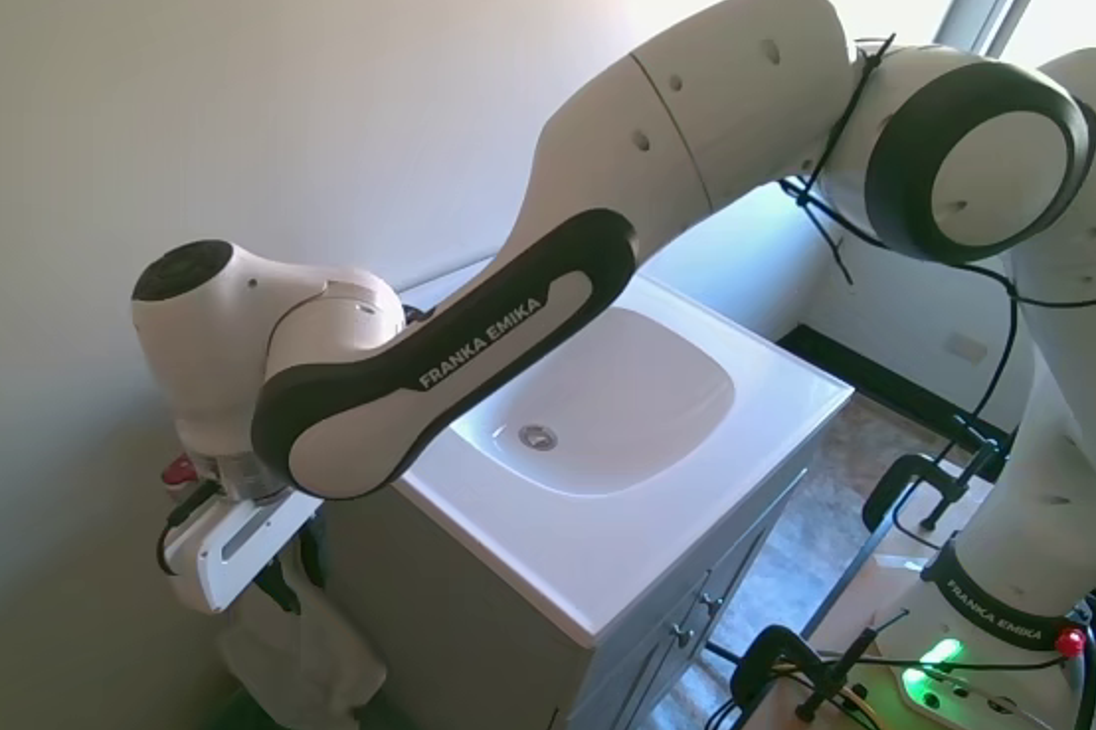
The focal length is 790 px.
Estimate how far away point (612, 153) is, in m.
0.441
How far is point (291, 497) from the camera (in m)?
0.650
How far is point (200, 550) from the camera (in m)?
0.573
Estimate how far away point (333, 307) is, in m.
0.511
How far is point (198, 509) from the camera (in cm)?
58.0
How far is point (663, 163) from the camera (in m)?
0.443
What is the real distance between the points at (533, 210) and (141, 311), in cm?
25.4
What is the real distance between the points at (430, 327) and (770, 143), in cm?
21.7
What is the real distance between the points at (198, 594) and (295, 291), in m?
0.240
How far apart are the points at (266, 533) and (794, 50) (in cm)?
49.0
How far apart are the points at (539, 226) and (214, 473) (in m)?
0.299
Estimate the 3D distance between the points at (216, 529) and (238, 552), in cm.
3.7
